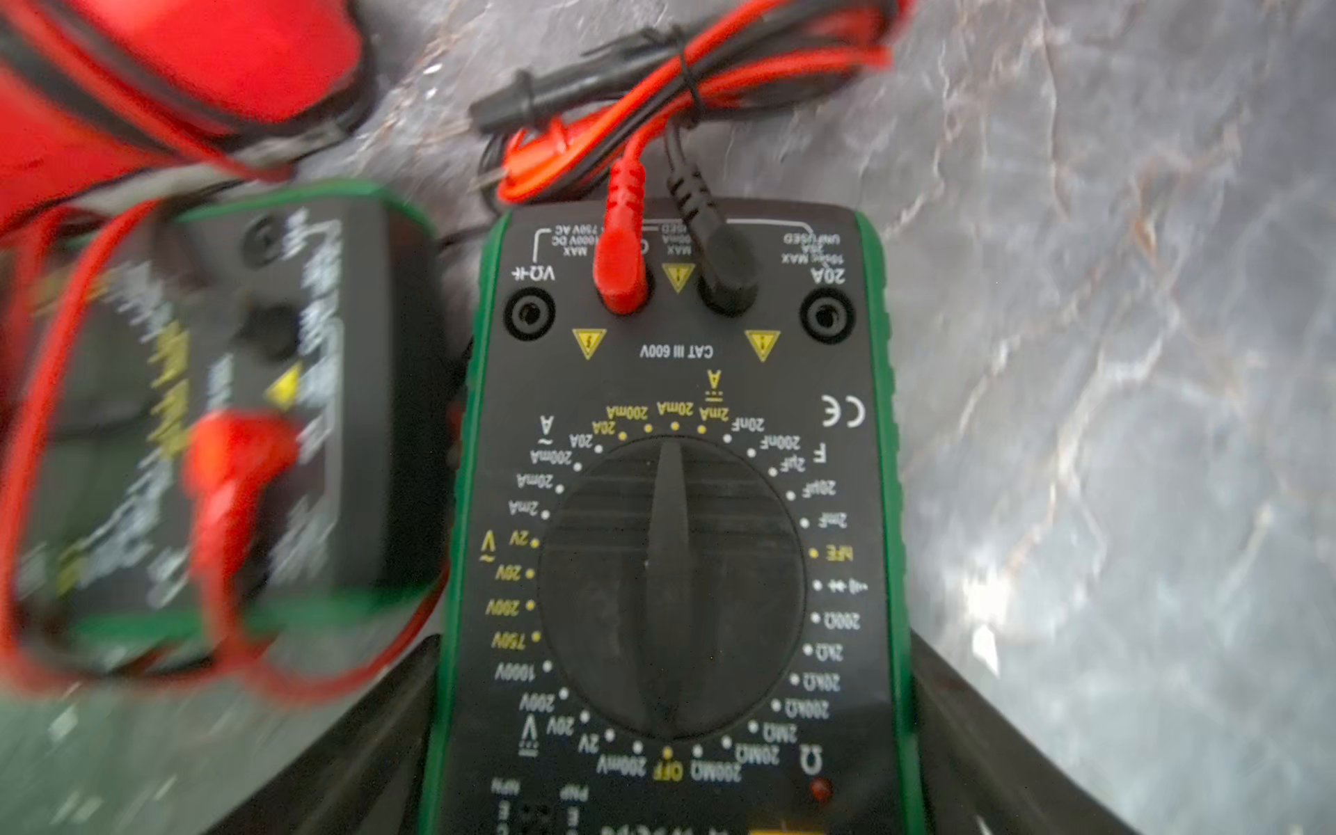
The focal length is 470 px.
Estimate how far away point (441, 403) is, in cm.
10.8
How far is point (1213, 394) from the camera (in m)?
0.097
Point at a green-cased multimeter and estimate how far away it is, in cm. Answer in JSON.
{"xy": [721, 708], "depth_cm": 7.9}
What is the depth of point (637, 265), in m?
0.086
